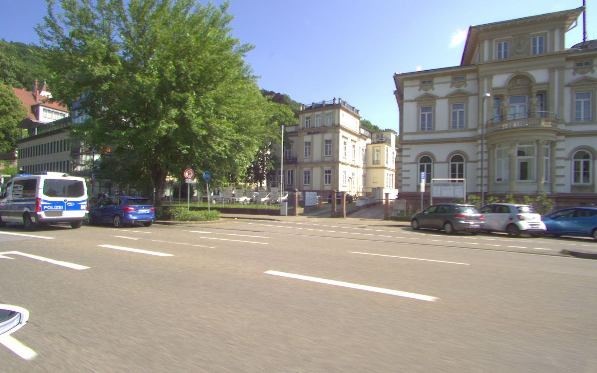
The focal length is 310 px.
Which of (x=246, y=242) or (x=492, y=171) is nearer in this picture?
(x=246, y=242)

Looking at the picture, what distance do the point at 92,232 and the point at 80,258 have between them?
6088 millimetres

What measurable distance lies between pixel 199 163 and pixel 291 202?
10409mm

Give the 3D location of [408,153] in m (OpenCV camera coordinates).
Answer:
(9.65, -3.31, 27.01)

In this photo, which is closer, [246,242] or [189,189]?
[246,242]

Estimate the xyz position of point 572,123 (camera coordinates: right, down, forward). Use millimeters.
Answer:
(20292, -4897, 22663)

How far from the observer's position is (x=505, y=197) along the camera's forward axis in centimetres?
2209

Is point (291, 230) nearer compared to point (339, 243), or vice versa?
point (339, 243)

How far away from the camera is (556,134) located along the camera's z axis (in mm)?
21439

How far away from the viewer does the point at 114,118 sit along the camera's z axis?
725 inches

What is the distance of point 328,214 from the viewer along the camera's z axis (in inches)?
1017

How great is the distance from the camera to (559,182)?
72.9 feet

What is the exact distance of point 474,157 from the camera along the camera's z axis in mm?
25090

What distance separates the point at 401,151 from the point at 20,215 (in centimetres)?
2938

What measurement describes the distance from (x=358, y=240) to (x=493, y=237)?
6974mm

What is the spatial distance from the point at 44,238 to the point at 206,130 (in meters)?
9.84

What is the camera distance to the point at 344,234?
13455mm

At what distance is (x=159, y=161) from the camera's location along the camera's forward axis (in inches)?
709

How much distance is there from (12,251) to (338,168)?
39.0 metres

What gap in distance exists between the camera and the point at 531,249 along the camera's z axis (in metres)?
10.2

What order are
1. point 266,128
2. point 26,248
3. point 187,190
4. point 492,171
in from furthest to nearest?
point 187,190 → point 492,171 → point 266,128 → point 26,248

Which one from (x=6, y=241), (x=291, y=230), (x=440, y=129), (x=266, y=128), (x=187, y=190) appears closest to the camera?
(x=6, y=241)

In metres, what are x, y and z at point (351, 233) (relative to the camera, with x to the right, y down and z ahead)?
(2.49, 1.86, 14.30)
